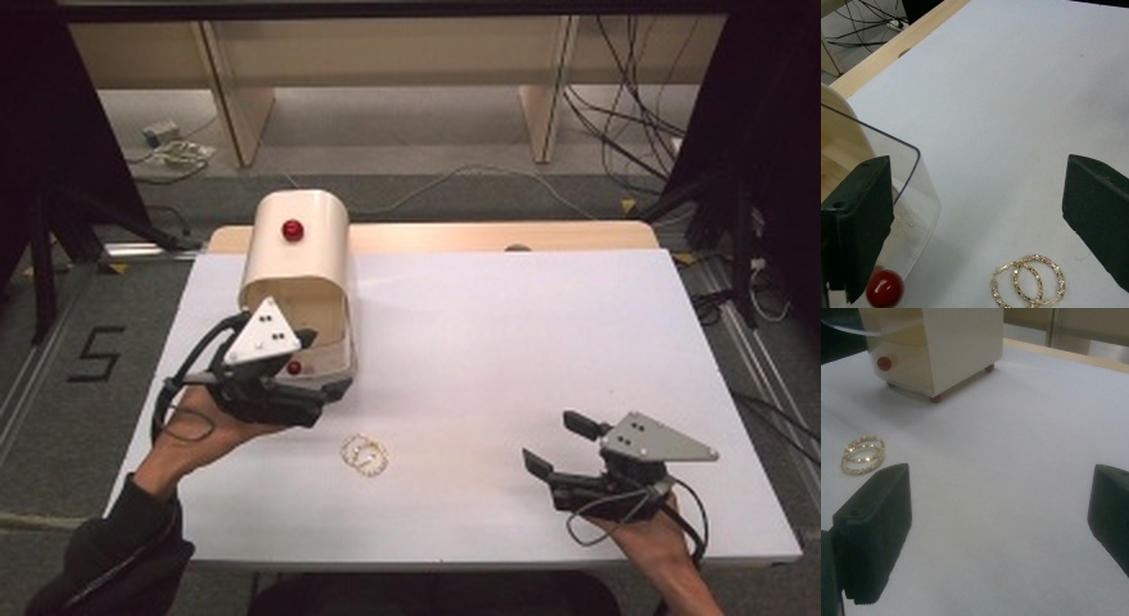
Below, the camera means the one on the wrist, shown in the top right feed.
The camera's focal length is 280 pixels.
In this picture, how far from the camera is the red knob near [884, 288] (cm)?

It's about 20.6 cm away.

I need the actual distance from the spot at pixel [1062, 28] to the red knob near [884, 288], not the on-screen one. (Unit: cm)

approx 47.9 cm

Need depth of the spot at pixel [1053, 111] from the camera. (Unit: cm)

Its depth is about 37.5 cm.

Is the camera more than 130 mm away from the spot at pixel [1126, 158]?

Yes

